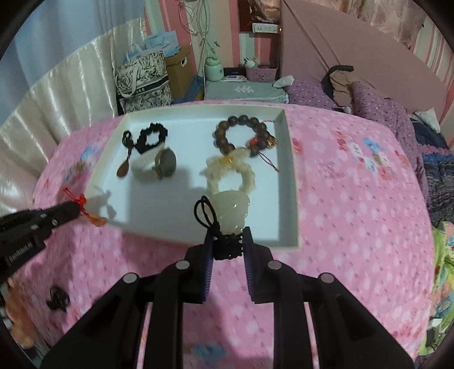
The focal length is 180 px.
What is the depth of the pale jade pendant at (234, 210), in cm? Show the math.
True span: about 2.7 cm
Endpoints: (216, 217), (249, 205)
Span in the image = sqrt((249 - 216)^2 + (217 - 205)^2) = 35 px
Distance from the camera = focal length * true span / span in the image = 180 * 2.7 / 35 = 13.9 cm
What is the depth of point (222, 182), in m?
0.255
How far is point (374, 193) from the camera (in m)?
0.217
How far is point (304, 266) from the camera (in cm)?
19.0
